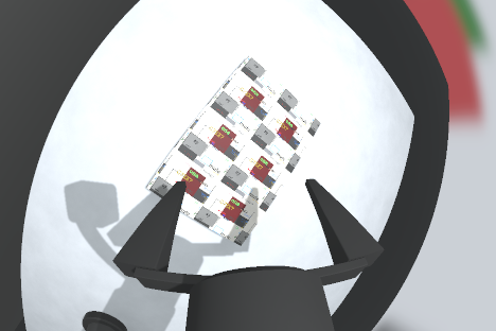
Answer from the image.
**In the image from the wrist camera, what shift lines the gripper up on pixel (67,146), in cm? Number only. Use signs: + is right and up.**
-24.3, 1.0

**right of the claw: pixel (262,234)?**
Yep

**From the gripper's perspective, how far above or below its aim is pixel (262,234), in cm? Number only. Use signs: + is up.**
-15.3

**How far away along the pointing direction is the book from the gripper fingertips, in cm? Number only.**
9.6

